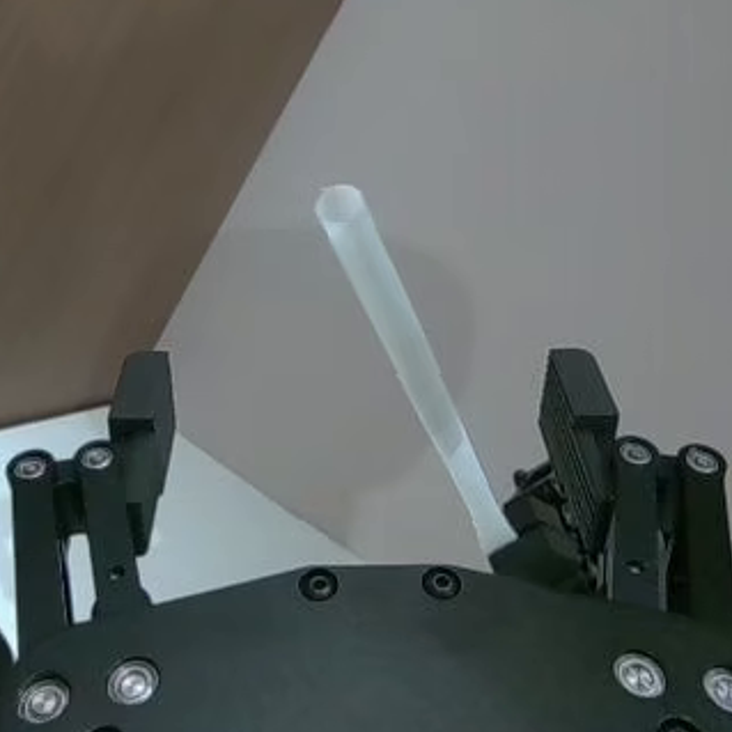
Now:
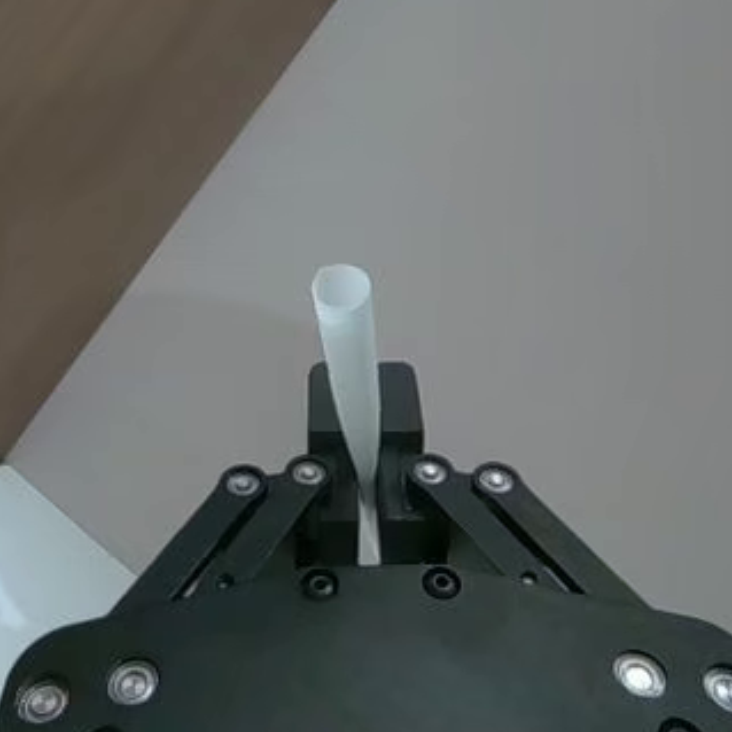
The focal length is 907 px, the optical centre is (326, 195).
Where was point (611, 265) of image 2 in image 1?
[696, 149]
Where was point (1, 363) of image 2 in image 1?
[114, 308]
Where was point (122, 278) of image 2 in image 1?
[217, 216]
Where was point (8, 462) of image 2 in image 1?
hidden
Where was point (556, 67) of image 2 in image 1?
out of view
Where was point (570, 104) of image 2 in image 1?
out of view
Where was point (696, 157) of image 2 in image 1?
out of view
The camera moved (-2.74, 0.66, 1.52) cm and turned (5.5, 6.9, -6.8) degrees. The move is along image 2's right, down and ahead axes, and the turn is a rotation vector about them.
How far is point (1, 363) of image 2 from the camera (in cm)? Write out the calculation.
Same point in image 1: (114, 308)
Lens distortion: small
Without the rotation = (114, 308) rotated by (-5.5, -6.9, 6.8) degrees = (-27, 369)
Shift in x = -27 - 1 = -28 px
Pixels from centre = -27 - 326 = -353 px
Depth = (focal length × move right - pixels from centre × move ahead) / shift = (907 × (-2.74) - (-353) × 1.52) / (-28) = (-2485.18 - (-536.56)) / (-28) = -1948.62 / (-28) = 69.6 cm
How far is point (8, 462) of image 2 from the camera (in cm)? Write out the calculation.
Same point in image 1: hidden, so can't triangulate
Depth ≈ 82.1 cm
